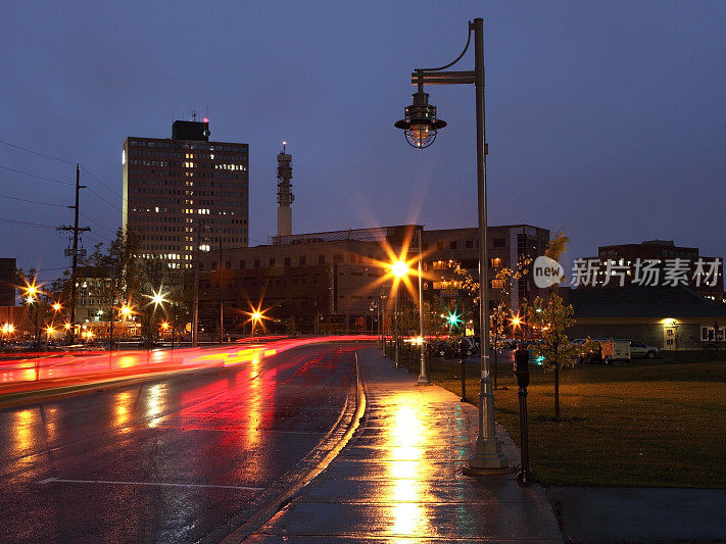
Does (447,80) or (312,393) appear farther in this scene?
(312,393)

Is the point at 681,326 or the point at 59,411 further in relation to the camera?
the point at 681,326

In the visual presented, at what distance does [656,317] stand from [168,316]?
48762mm

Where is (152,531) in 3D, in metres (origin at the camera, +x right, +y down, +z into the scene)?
(-2.26, 2.78, 7.31)

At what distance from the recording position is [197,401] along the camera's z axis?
21.5 m

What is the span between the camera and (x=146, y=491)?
914 centimetres

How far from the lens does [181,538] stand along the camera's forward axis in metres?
7.06

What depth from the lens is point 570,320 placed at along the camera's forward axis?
16.9 m

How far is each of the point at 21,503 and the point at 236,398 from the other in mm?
14275

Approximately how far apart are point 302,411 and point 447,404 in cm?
405

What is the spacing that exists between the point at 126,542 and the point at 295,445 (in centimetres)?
639

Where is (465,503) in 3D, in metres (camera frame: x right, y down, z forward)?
(1.21, 2.74, 8.12)

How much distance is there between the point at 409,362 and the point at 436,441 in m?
29.2

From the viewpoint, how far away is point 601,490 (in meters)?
8.61

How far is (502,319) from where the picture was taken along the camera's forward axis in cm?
2566

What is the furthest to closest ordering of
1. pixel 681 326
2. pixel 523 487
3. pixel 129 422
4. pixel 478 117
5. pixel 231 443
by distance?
pixel 681 326 > pixel 129 422 > pixel 231 443 > pixel 478 117 > pixel 523 487

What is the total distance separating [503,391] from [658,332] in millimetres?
42683

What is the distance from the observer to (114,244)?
4873 centimetres

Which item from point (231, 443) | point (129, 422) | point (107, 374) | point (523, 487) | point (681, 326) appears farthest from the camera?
point (681, 326)

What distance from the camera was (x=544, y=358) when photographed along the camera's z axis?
18.2 metres

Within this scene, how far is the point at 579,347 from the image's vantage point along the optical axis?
58.5 feet

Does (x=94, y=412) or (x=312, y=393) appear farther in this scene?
(x=312, y=393)

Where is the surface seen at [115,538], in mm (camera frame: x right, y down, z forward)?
(-2547, 2747, 7019)
